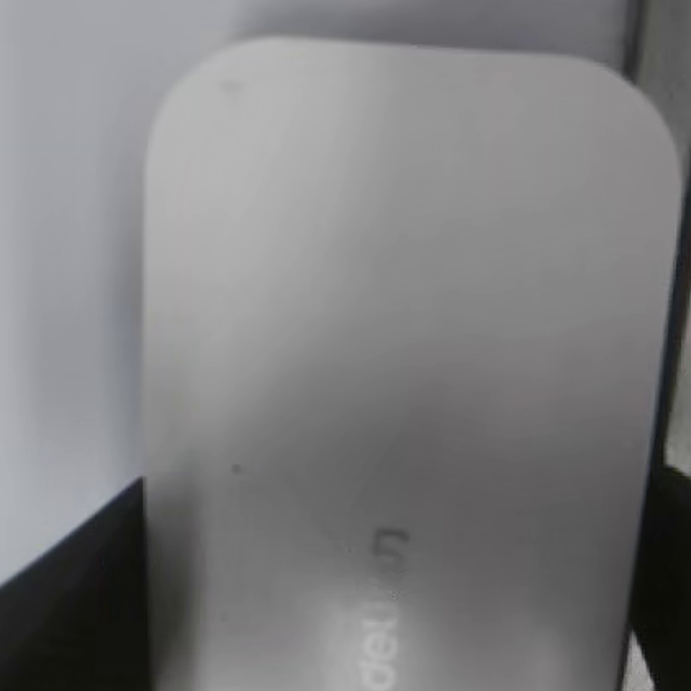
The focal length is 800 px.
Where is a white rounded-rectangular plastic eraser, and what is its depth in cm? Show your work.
Pixel: (407, 247)
Edges: (145, 409), (652, 409)
Span in pixels = 652 - 145 = 507 px
Real span ~ 6.3 cm
Depth = focal length * real span / span in pixels = 800 * 6.3 / 507 = 9.9 cm
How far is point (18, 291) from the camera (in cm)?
13.9
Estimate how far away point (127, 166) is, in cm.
13.2
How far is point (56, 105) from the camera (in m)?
0.130
